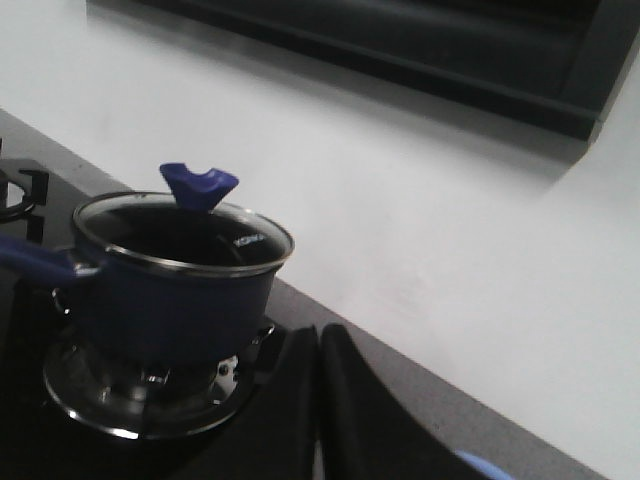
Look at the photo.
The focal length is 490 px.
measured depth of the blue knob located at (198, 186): 38 centimetres
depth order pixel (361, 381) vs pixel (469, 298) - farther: pixel (469, 298)
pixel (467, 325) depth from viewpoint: 56 centimetres
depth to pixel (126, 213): 39 centimetres
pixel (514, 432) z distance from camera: 51 centimetres
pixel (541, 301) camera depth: 51 centimetres
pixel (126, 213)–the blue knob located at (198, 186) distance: 6 centimetres
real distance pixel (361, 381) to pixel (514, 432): 50 centimetres
